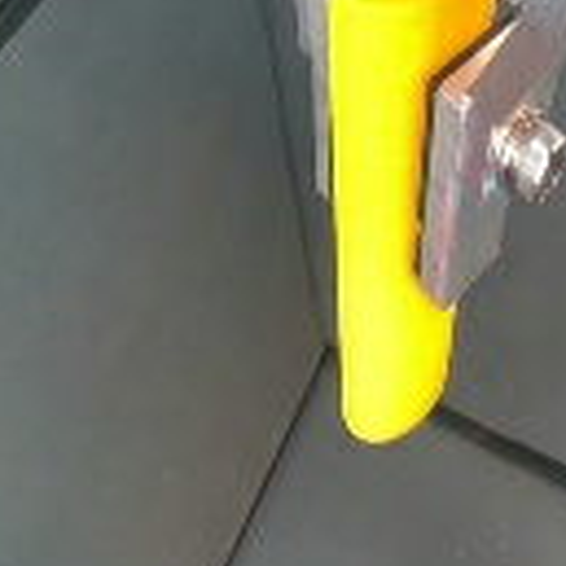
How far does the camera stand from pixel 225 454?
380mm

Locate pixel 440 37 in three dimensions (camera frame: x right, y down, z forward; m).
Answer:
(0.027, -0.031, 0.116)

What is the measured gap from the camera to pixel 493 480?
0.366m

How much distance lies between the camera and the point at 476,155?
0.385 feet

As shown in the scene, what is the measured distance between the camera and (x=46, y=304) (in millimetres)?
342

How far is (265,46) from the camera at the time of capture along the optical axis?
41.6cm

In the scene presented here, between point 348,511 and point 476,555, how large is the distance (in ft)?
0.237

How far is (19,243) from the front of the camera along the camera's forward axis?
0.339m

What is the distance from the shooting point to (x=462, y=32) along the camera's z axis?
0.117 metres

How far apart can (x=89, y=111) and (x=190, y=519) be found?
0.541 feet

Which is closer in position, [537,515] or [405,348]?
[405,348]

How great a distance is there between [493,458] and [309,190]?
159mm

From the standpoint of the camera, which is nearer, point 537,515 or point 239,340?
point 537,515

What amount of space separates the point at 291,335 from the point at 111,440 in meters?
0.114

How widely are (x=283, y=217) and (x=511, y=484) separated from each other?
6.88 inches

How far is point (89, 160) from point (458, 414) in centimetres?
22.4

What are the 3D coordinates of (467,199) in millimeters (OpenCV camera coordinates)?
(34, -11, 123)

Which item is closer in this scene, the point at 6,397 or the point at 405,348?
the point at 405,348

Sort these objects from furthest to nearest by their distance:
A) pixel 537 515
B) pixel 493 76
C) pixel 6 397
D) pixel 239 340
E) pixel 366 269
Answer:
pixel 239 340 > pixel 537 515 > pixel 6 397 > pixel 366 269 > pixel 493 76

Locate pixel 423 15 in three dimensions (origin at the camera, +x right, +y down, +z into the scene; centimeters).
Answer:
(2.3, -3.3, 11.3)

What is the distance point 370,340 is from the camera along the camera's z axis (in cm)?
16.1

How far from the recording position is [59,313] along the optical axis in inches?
13.56

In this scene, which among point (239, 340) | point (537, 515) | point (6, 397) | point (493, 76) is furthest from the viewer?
point (239, 340)
